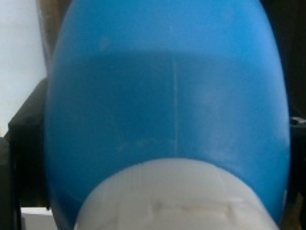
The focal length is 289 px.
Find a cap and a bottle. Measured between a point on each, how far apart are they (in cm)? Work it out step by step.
Cap: pixel (171, 198), depth: about 5.1 cm
Bottle: pixel (168, 79), depth: about 6.3 cm
Gap in the image plane: about 2.1 cm
Depth gap = 6.3 - 5.1 = 1.2 cm
Straight-line distance = sqrt(gap in the image plane^2 + depth gap^2) = sqrt(2.1^2 + 1.2^2) = 2.4 cm
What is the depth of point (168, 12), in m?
0.07
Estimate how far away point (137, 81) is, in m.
0.06
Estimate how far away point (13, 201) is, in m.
0.06
